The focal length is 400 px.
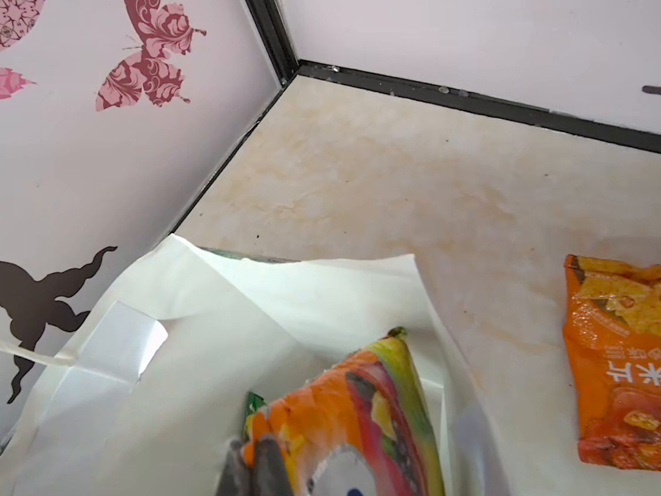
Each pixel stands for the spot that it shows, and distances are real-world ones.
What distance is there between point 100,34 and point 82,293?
33.8 cm

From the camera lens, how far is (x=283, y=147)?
56.7 centimetres

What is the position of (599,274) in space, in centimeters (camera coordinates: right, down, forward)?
(20.3, 1.8, 36.1)

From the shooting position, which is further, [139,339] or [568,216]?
[568,216]

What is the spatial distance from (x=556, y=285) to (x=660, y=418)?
0.366 feet

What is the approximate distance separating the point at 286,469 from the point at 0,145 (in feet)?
1.611

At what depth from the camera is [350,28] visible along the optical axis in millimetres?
562

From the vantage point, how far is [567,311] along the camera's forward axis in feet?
1.207

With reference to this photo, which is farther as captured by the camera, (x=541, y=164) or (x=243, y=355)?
(x=541, y=164)

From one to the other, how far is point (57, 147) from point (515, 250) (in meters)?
0.520

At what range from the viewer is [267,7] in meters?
0.580

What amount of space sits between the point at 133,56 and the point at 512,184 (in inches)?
18.44

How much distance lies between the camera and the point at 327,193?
1.674ft

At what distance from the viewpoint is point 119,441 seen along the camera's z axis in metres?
0.202

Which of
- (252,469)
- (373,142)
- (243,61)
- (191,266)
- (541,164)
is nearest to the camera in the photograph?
(252,469)

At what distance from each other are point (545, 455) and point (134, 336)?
1.035ft

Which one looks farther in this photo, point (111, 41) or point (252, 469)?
point (111, 41)

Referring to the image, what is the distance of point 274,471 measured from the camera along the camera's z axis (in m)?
0.080

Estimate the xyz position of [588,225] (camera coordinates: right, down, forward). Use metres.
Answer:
(0.228, -0.021, 0.417)

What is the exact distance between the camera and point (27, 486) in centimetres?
16.0

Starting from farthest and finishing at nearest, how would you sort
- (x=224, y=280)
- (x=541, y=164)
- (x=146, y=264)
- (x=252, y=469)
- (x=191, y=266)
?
(x=541, y=164), (x=224, y=280), (x=191, y=266), (x=146, y=264), (x=252, y=469)

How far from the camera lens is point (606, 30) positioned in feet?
1.370

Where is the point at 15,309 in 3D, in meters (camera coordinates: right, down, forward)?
(-0.421, 0.078, 0.463)
